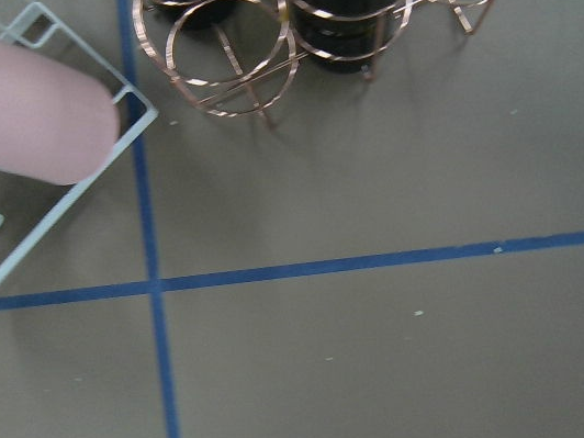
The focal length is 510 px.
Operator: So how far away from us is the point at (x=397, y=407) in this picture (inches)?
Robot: 14.8 in, roughly.
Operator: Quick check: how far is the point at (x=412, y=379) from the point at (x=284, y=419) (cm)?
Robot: approx 10.0 cm
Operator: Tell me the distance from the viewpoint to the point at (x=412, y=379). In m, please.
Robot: 0.379 m from the camera.
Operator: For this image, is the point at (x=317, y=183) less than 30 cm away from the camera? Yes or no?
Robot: no
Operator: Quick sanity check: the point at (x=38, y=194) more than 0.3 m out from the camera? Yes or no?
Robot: yes
